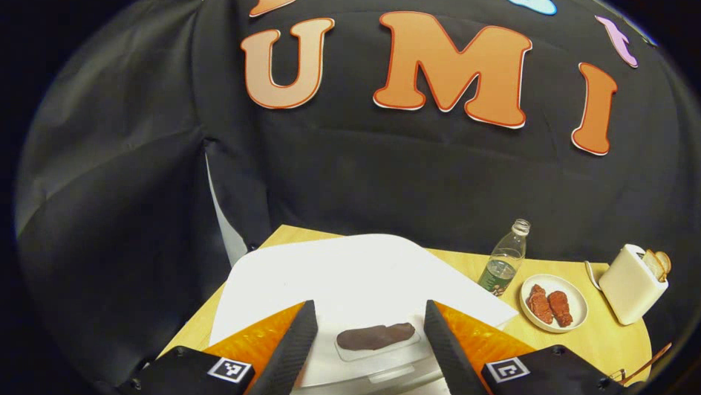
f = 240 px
farther object (point (199, 273) | point (429, 318)) = point (199, 273)
point (215, 115) depth estimate (metres) = 0.698
deeper object, point (465, 72) vs point (313, 231) = point (313, 231)
depth reading for point (330, 221) (metres) = 0.727
point (256, 222) camera range (metres) = 0.930
real distance point (256, 222) to point (465, 72) (metres) = 0.929
real distance point (215, 115) to point (313, 231) (metres) = 0.581
